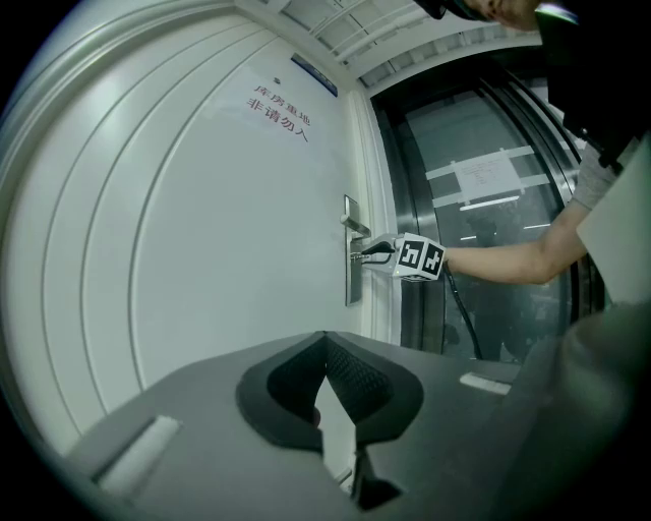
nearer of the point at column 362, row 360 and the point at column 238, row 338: point at column 362, row 360
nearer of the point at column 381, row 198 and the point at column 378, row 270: point at column 378, row 270
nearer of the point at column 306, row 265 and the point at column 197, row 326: point at column 197, row 326
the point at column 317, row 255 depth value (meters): 0.346
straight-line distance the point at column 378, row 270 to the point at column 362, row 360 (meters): 0.320
